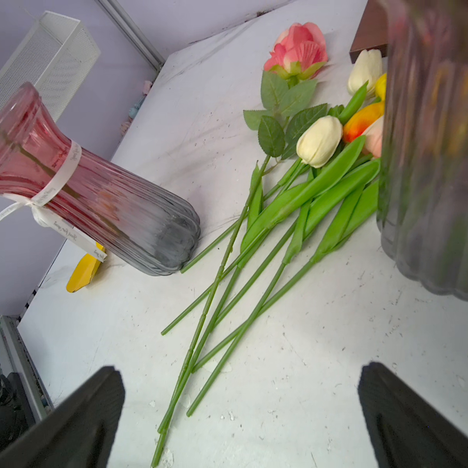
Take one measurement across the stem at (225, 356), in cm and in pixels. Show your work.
True span ≈ 16.6 cm
Edge pixels: (188, 416), (285, 264)
Span in pixels = √((285 − 188)² + (416 − 264)²) = 180 px
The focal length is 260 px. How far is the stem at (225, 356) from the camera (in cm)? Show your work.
Distance = focal length × true span ÷ span in pixels = 260 × 16.6 ÷ 180 = 24.0 cm
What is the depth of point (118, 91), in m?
0.714
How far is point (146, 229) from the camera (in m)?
0.285
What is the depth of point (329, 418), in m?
0.194
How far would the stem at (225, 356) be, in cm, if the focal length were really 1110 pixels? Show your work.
Distance = focal length × true span ÷ span in pixels = 1110 × 16.6 ÷ 180 = 102.4 cm
